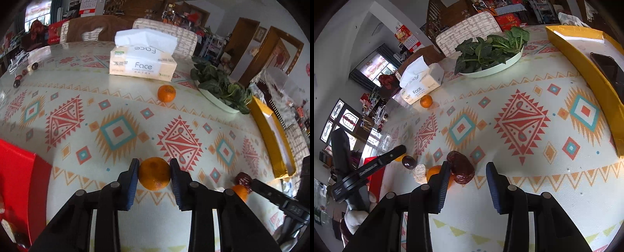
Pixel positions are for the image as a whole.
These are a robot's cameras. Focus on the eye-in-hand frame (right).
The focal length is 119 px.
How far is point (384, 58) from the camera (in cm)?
425.5
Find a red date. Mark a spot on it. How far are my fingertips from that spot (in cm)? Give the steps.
Where the fingertips would meet: pixel (468, 166), depth ≈ 12.9 cm
Red date: pixel (460, 167), depth ≈ 12.8 cm
Ahead = object depth - fingertip depth = 12.8 - 12.9 = -0.1 cm
Right of the fingertips ≈ -0.8 cm
Down from the fingertips ≈ 0.0 cm
Distance = √(ahead² + right² + down²) = √((-0.1)² + (-0.8)² + 0.0²) = 0.8 cm
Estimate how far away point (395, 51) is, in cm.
459.2
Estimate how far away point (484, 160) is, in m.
0.139
